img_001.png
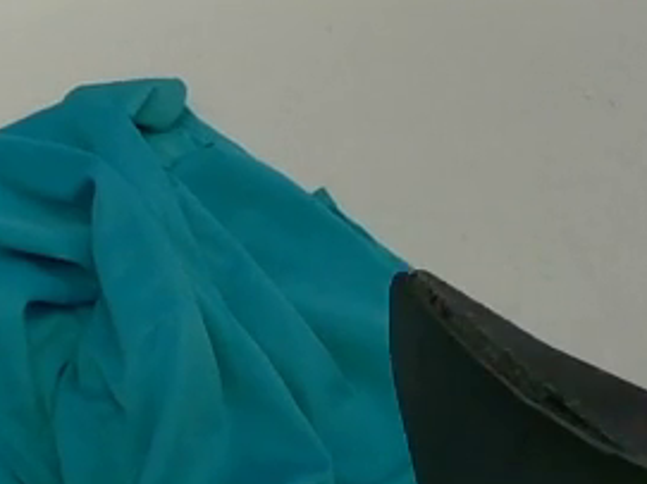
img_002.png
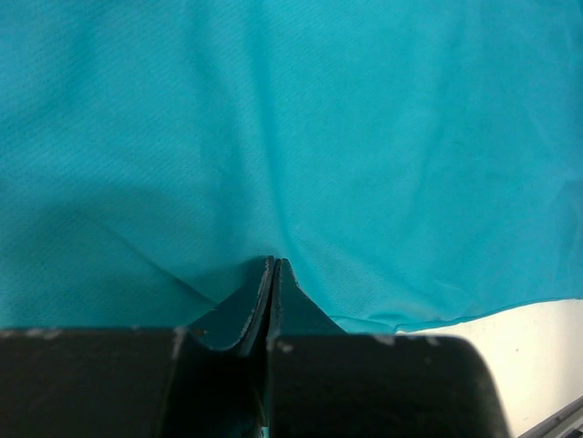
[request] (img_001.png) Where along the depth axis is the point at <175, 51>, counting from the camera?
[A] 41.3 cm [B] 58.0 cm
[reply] B
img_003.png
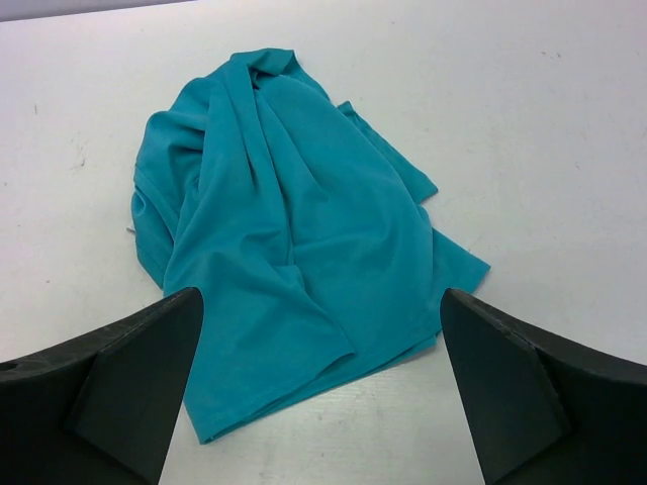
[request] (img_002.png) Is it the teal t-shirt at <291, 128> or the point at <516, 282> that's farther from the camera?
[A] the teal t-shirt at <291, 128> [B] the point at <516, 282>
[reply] B
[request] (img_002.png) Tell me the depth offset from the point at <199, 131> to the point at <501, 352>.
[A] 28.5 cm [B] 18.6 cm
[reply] B
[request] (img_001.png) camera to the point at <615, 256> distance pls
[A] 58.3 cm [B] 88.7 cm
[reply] A
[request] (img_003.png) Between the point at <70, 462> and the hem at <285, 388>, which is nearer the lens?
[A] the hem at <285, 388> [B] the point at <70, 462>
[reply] B
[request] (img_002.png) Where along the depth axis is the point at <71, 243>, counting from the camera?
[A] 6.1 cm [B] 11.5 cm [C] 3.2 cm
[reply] B
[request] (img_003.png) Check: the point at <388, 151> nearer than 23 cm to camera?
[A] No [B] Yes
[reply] A
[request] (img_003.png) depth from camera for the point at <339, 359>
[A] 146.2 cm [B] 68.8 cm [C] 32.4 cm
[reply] C
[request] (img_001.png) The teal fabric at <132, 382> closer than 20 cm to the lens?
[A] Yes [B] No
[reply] B
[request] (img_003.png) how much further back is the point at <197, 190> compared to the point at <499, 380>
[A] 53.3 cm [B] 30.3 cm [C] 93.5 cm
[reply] B
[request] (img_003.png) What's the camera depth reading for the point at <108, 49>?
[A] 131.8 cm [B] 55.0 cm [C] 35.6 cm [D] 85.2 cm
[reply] B
